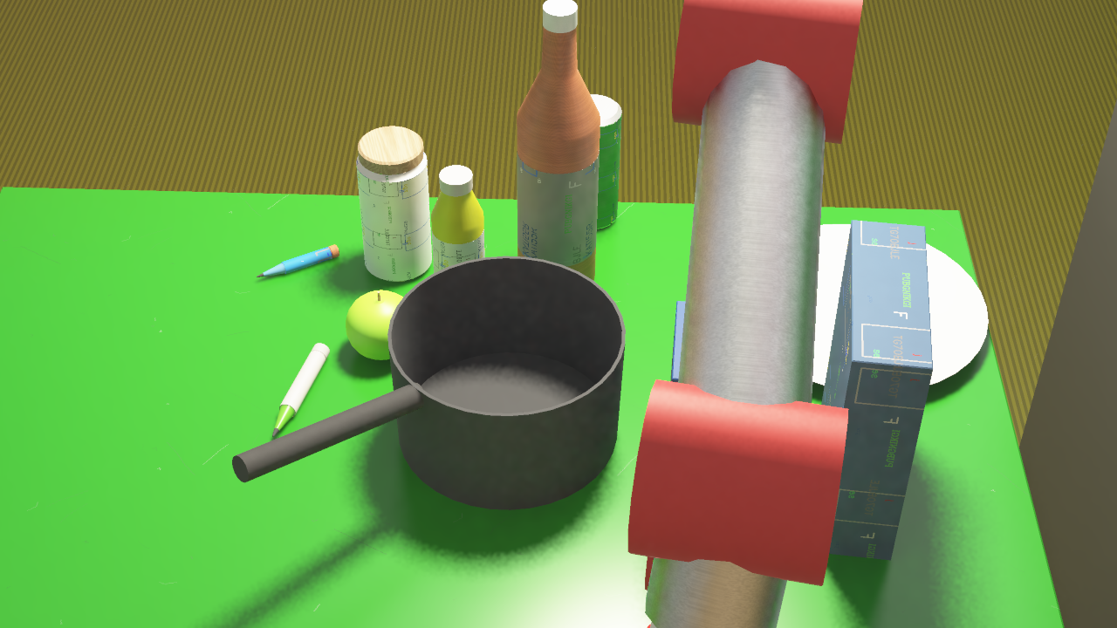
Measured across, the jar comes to 0.2 feet.
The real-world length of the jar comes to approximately 0.5 feet.
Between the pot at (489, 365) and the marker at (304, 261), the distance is 0.8 feet.
